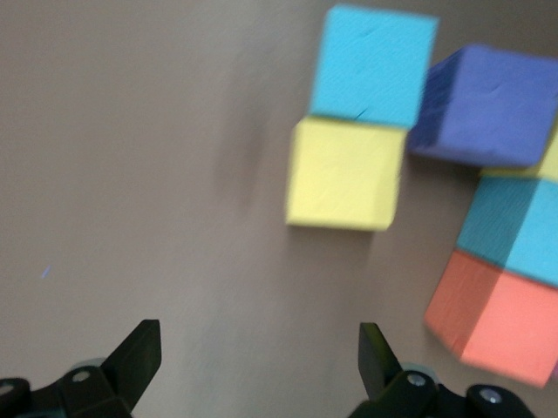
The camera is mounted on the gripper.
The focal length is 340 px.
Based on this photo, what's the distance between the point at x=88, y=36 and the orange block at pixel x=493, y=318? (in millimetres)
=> approx. 333 mm
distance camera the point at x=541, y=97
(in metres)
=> approx. 0.19 m
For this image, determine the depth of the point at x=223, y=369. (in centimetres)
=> approx. 28 cm
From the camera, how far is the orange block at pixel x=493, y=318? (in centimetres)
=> approx. 21 cm
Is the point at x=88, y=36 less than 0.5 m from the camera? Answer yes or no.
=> yes
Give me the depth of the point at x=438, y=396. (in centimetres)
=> approx. 10 cm
